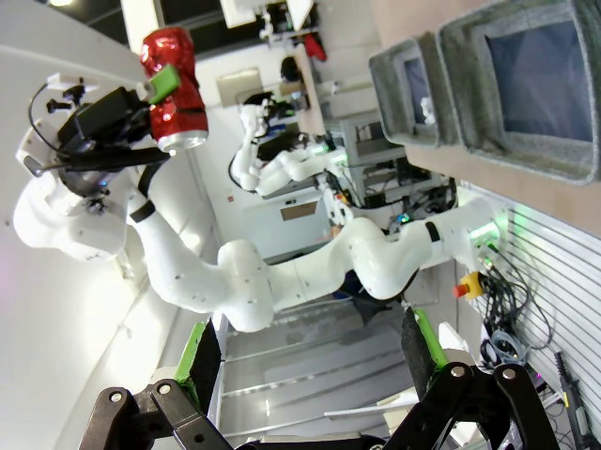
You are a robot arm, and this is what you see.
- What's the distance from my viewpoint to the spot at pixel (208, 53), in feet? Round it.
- approximately 17 feet
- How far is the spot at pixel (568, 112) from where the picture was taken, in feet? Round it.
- approximately 1 foot
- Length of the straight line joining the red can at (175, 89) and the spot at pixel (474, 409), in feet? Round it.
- approximately 1 foot
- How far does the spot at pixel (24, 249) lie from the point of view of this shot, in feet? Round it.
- approximately 5 feet
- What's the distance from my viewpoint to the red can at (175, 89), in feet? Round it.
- approximately 1 foot
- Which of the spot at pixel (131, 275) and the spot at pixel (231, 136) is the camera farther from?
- the spot at pixel (231, 136)
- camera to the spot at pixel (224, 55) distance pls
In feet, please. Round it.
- approximately 18 feet
